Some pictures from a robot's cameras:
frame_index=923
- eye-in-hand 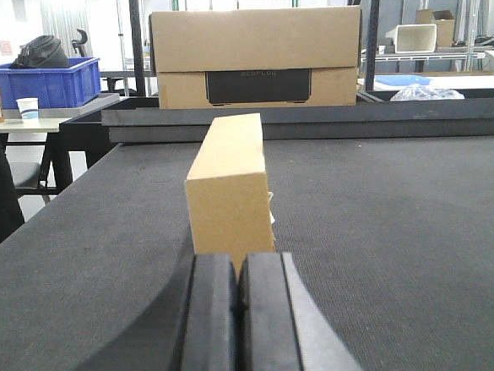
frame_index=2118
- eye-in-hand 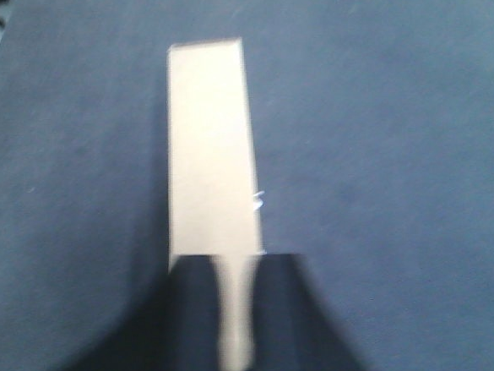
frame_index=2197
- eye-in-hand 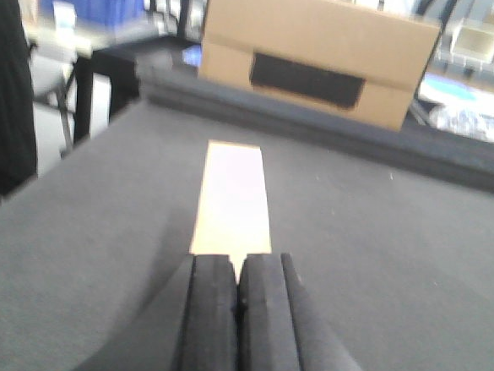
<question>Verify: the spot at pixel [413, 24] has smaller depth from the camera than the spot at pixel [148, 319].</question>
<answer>no</answer>
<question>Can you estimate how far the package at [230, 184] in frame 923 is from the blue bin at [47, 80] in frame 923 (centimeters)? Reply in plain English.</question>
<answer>A string stretched from the blue bin at [47, 80] in frame 923 to the package at [230, 184] in frame 923 would measure 146 centimetres.</answer>
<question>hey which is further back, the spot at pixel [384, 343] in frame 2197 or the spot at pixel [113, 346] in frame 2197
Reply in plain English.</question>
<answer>For the spot at pixel [384, 343] in frame 2197 versus the spot at pixel [113, 346] in frame 2197, the deeper object is the spot at pixel [384, 343] in frame 2197.</answer>
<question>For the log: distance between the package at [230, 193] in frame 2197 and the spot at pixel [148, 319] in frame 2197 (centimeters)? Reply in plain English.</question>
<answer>distance from the package at [230, 193] in frame 2197 to the spot at pixel [148, 319] in frame 2197 is roughly 25 centimetres</answer>
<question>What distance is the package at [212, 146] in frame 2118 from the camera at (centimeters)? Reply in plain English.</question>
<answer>The estimated depth of the package at [212, 146] in frame 2118 from the camera is 26 centimetres.</answer>
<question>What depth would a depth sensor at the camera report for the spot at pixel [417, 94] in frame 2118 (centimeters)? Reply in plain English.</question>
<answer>The camera depth at the spot at pixel [417, 94] in frame 2118 is 50 centimetres.</answer>
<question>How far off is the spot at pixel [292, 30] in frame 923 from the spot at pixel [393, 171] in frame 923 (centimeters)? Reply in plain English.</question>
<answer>The segment joining the spot at pixel [393, 171] in frame 923 and the spot at pixel [292, 30] in frame 923 has a length of 38 centimetres.</answer>
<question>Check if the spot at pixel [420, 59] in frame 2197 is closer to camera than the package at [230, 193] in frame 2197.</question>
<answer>no</answer>
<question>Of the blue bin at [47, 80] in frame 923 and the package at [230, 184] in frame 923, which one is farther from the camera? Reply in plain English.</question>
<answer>Between the package at [230, 184] in frame 923 and the blue bin at [47, 80] in frame 923, the greater distance from the camera belongs to the blue bin.</answer>
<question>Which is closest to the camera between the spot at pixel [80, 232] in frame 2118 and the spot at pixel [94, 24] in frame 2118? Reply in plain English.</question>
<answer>Between the spot at pixel [80, 232] in frame 2118 and the spot at pixel [94, 24] in frame 2118, the lens is nearest to the spot at pixel [80, 232] in frame 2118.</answer>
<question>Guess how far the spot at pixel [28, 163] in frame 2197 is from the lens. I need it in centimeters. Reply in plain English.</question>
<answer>The depth of the spot at pixel [28, 163] in frame 2197 is 103 centimetres.</answer>
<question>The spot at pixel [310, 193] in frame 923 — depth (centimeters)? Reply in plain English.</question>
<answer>Seen from the camera, the spot at pixel [310, 193] in frame 923 lies at a depth of 64 centimetres.</answer>
